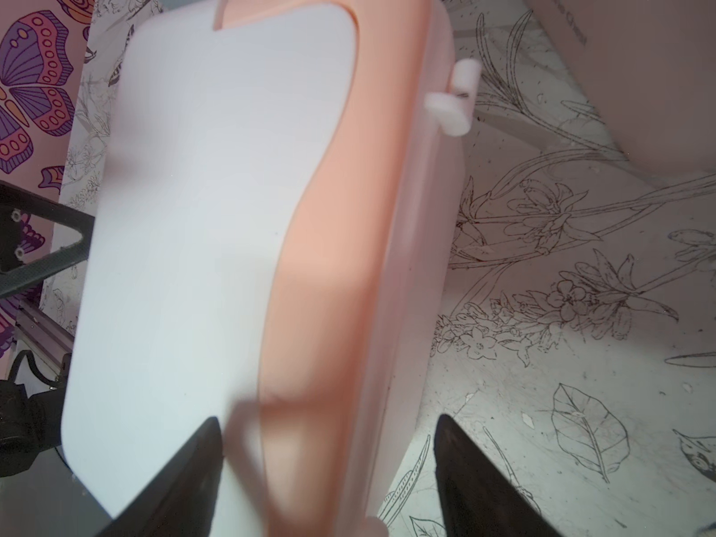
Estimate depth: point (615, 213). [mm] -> ~191 millimetres.
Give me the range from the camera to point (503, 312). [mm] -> ~210 millimetres.
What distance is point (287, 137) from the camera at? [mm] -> ~93 millimetres.
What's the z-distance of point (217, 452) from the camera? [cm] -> ~8.6 centimetres.
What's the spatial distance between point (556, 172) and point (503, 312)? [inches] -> ~3.5 inches.
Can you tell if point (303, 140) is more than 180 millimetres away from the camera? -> No.
